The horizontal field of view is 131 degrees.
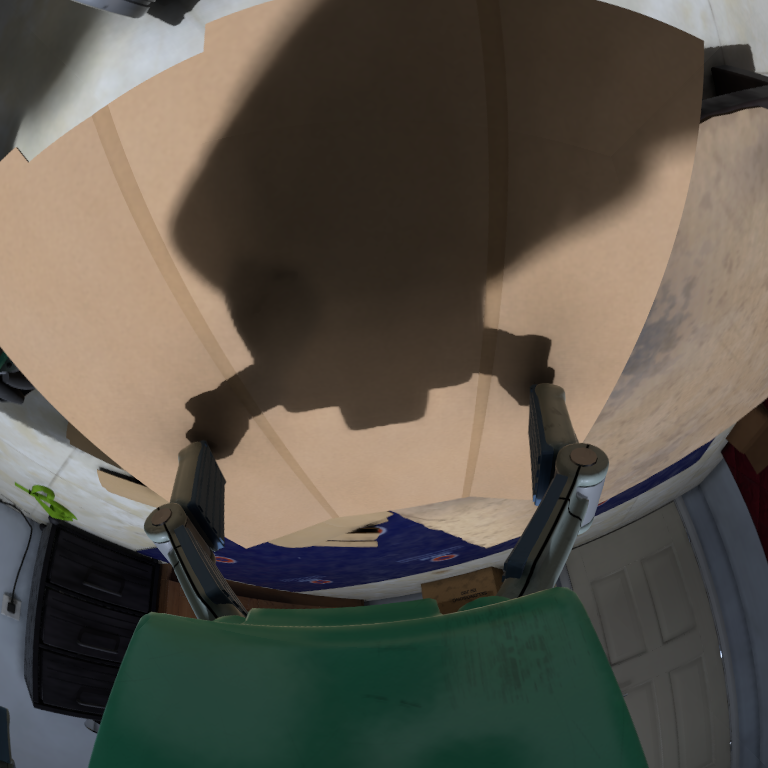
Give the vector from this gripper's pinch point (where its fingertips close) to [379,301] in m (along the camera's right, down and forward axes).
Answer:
(0.006, -0.046, -0.027)

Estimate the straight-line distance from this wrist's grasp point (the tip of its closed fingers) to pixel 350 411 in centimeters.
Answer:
1.6

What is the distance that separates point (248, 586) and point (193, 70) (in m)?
1.740

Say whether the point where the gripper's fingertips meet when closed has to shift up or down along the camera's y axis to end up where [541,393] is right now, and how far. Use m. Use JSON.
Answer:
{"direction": "up", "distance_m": 0.018}

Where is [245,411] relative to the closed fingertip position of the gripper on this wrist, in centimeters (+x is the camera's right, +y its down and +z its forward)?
(-4.9, -1.0, 0.3)

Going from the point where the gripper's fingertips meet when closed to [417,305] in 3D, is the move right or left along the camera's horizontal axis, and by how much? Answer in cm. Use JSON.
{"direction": "right", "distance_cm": 1.7}

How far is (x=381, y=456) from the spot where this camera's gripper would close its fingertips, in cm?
4.3

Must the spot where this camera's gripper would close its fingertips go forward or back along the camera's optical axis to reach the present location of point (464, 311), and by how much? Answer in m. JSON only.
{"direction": "back", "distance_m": 0.022}

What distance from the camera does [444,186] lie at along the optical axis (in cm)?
7.3

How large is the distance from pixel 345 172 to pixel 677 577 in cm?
231.7

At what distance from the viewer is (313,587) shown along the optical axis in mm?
1374

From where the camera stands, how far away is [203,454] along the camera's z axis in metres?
0.114

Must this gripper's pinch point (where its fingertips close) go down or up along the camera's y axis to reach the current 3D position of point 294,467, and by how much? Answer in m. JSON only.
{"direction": "down", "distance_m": 0.021}

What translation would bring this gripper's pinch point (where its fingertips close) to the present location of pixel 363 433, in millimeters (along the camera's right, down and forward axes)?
(-2, 1, 23)

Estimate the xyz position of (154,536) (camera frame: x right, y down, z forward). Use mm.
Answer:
(-66, 44, 74)

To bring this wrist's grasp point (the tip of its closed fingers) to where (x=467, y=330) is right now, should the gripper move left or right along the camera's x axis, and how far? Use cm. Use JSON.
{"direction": "right", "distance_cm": 3.5}

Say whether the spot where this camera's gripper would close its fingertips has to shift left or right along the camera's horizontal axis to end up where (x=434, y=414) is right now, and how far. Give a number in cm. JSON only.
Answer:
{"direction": "right", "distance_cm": 2.9}

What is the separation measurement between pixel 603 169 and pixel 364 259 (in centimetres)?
7.0

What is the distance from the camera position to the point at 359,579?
49.19 inches

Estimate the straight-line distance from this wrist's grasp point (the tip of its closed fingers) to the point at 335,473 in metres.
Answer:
0.059
